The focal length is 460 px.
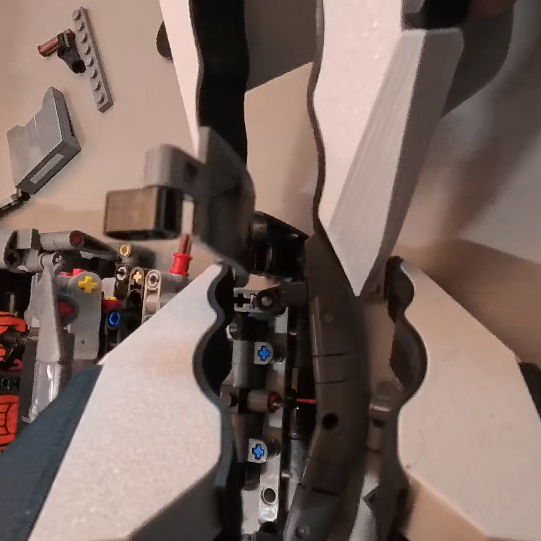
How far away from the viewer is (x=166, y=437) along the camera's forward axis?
7.6 centimetres

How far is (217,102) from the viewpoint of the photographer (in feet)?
0.446

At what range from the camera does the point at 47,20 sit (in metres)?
0.286

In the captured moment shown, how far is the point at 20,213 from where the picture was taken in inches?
10.59

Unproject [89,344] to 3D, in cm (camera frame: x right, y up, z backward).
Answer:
(-4.7, -2.1, -12.6)

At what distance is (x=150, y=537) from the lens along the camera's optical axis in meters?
0.062

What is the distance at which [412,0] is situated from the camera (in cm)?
7.4

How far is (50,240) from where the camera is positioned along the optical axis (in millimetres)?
188

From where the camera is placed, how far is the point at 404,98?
0.084 metres

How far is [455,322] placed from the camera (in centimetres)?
9.9
